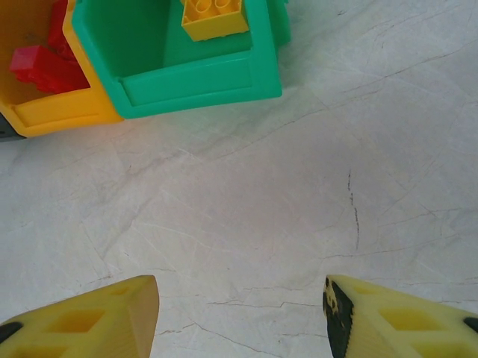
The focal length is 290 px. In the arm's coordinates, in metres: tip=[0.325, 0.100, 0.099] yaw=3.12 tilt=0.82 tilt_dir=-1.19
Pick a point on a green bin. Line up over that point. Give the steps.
Green bin: at (202, 80)
Going straight down, the gripper lands at: (298, 278)
Offset right in the picture ≈ -0.042 m
Offset up in the picture ≈ 0.117 m
Picture right, in the arm's axes = (cos(yaw), sin(yaw)) = (cos(3.12), sin(3.12)) = (-1.000, 0.022)
Picture up, in the arm's axes = (-sin(yaw), cos(yaw)) = (-0.022, -1.000)
Move = offset right * picture right + offset up * picture up = -0.042 * (-1.000, 0.022) + 0.117 * (-0.022, -1.000) = (0.039, -0.118) m
Goal = tip + move = (0.325, 0.100) + (0.039, -0.118) = (0.364, -0.018) m
Length of the move = sqrt(0.039^2 + (-0.118)^2) = 0.124 m
Already lined up (within 0.02 m)? 0.124 >= 0.02, so no
